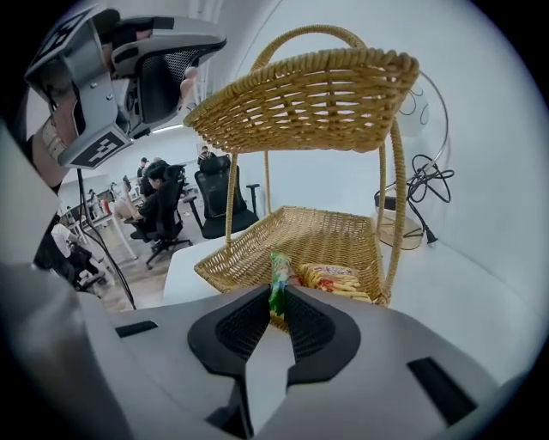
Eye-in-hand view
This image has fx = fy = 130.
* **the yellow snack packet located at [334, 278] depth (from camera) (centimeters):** 10.8
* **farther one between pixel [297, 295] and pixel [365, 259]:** pixel [365, 259]
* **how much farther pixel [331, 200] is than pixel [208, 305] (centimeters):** 49.4
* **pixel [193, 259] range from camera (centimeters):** 25.7
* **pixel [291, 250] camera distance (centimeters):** 23.0
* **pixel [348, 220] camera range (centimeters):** 25.8
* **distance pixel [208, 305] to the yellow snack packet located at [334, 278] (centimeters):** 10.4
